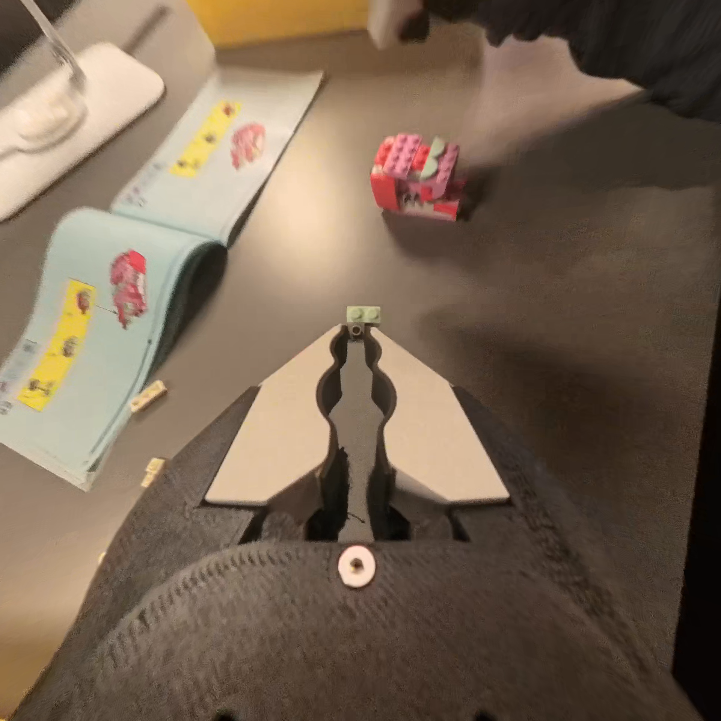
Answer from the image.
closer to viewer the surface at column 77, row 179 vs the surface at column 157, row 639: the surface at column 157, row 639
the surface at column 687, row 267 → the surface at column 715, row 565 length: 0.16 m
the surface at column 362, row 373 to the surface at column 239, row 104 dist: 0.30 m
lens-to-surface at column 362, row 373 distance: 0.19 m
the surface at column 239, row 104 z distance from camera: 0.29 m
